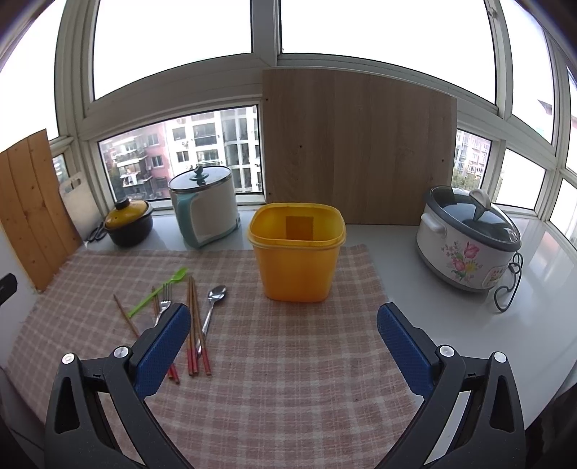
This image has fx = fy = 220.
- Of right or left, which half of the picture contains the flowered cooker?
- right
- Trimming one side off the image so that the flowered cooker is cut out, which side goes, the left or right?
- right
